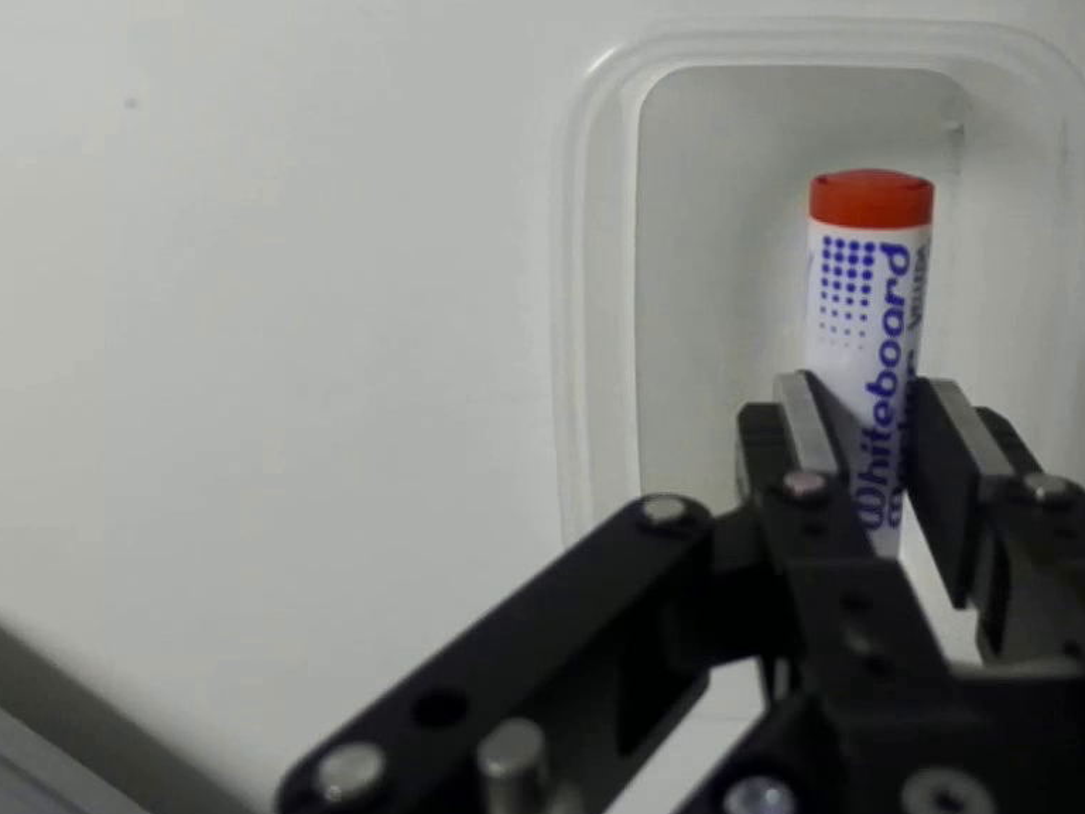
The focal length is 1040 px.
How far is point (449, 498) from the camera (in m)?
0.299
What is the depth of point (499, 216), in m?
0.267
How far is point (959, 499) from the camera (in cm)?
14.1
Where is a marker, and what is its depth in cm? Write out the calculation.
Location: (869, 314)
Opposite edges: (806, 354), (913, 363)
Span in the image = sqrt((913 - 806)^2 + (363 - 354)^2) = 107 px
True span: about 1.7 cm
Depth = focal length * true span / span in the image = 1040 * 1.7 / 107 = 16.5 cm
